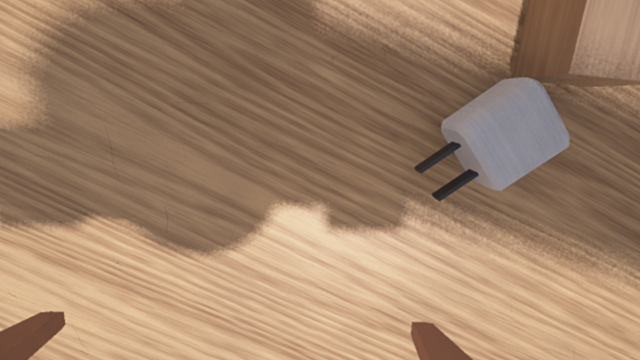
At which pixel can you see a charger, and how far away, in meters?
(500,136), 0.113 meters

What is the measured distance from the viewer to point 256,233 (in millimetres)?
143

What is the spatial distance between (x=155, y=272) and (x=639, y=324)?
21.6cm

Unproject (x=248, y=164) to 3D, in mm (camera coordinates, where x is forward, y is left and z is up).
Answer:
(136, 28, 6)

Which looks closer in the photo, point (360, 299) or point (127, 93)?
point (127, 93)

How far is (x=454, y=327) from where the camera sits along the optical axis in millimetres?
155

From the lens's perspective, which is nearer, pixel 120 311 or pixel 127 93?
pixel 127 93

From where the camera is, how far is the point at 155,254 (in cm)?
14.4

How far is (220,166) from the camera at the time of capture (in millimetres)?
136

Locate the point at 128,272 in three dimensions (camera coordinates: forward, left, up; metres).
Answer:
(0.145, 0.080, -0.039)

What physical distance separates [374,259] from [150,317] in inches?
3.93

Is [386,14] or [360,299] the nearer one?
[386,14]

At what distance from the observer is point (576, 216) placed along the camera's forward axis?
145 millimetres

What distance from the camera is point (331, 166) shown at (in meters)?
0.137

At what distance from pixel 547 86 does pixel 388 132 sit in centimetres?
6.3

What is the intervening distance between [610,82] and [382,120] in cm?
7.4

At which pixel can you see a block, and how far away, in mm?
(584, 41), 101 mm

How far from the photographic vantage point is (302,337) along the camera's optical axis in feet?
0.507

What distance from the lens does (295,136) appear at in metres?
0.134
